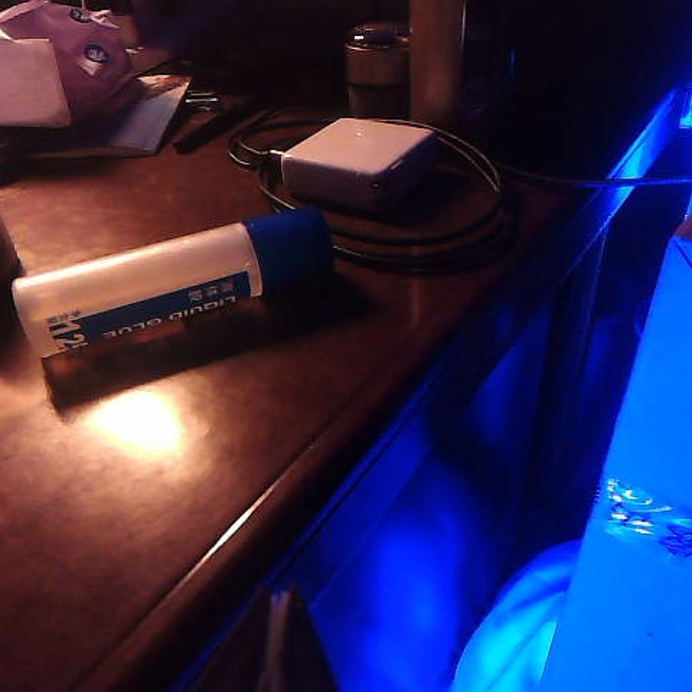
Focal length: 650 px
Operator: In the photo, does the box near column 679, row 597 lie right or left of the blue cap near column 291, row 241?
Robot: Right
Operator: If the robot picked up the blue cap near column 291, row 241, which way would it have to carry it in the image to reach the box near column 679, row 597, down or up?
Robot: Down
